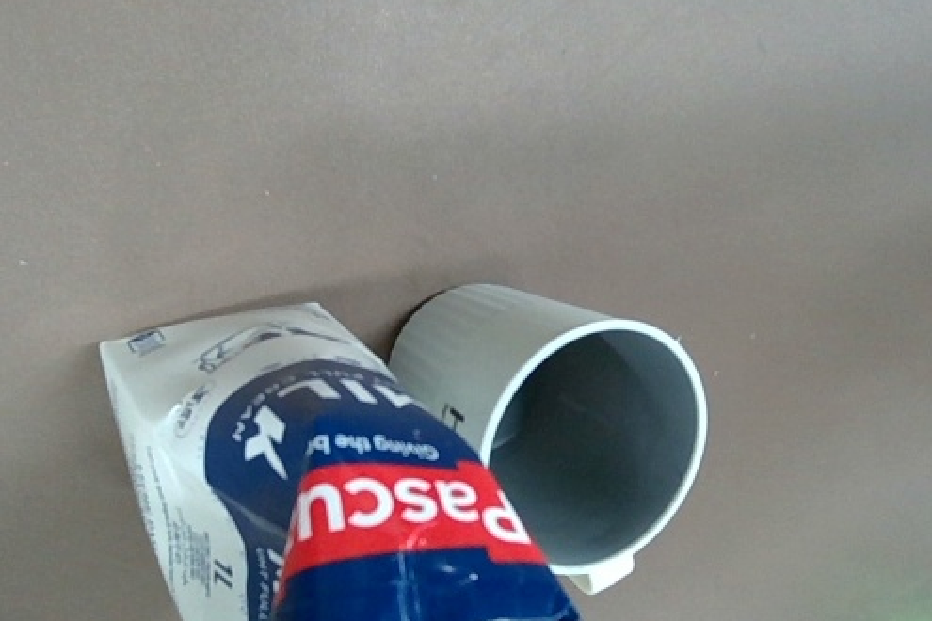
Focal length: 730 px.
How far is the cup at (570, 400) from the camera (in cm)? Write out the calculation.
Physical size ≈ 11.0 cm
Endpoints: (477, 285), (668, 520)
Size in pixels = √((668 − 477)² + (520 − 285)²) = 303 px
Depth = focal length × physical size / size in pixels = 730 × 11.0 / 303 = 26.5 cm
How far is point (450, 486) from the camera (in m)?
0.13
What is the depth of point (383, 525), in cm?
11.7
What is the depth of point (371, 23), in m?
0.25
